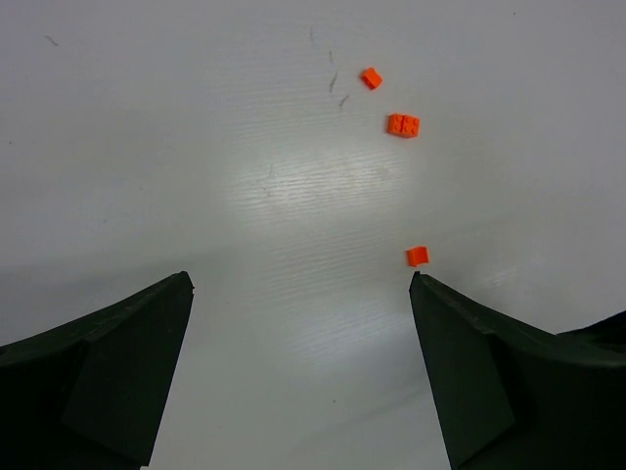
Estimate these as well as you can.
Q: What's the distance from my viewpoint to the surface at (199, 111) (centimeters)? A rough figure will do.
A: 28 centimeters
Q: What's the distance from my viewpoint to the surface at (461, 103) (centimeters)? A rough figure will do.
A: 37 centimeters
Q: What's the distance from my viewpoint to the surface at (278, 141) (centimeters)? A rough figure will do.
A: 30 centimeters
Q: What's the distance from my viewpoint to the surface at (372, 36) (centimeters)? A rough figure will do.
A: 33 centimeters
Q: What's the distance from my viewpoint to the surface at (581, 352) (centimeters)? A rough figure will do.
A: 7 centimeters
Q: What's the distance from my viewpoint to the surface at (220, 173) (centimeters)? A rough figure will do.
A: 29 centimeters
